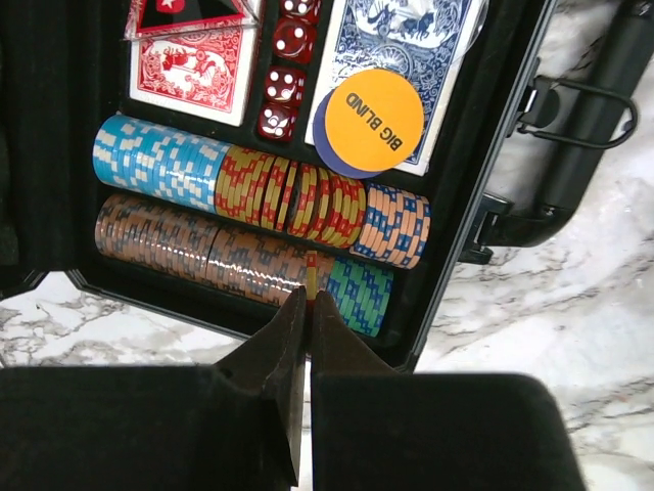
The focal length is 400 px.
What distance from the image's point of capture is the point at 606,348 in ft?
0.820

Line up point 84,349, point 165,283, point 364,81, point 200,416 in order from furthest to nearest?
point 84,349
point 165,283
point 364,81
point 200,416

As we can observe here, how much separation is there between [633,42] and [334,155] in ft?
0.467

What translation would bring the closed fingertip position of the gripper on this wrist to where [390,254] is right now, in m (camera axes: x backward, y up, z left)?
(-0.056, 0.017, -0.038)

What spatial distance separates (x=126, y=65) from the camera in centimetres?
21.3

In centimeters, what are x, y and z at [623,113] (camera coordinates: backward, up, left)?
(-18.9, 6.6, -14.0)

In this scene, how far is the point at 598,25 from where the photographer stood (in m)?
0.193

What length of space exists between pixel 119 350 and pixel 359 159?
9.95 inches

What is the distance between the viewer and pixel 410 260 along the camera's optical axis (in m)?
0.203

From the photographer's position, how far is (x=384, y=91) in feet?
0.616

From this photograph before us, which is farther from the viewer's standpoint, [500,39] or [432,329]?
[432,329]

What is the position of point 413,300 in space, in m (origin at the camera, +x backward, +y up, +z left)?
(-0.216, -0.027, -0.045)

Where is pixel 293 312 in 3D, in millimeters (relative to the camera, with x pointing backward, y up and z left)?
(-117, -18, 11)

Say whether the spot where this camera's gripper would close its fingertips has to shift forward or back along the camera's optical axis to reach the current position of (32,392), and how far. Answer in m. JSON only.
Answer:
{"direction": "back", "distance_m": 0.117}

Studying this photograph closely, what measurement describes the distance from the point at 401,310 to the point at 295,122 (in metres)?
0.116

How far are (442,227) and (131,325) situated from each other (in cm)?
24.7

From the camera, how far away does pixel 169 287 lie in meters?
0.246

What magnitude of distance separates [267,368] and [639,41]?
213 millimetres

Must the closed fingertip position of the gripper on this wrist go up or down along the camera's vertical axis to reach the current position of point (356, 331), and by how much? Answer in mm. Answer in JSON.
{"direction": "down", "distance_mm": 28}

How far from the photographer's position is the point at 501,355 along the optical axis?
26.4 centimetres

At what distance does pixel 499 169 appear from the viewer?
22.3 cm

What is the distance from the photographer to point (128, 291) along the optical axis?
23.9cm

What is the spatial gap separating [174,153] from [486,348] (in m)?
0.225

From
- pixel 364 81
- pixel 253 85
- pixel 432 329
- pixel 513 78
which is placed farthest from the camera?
pixel 432 329

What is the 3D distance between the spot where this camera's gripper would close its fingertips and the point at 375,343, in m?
0.095

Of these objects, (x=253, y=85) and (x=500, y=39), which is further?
(x=253, y=85)

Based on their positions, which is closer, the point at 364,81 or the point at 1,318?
the point at 364,81
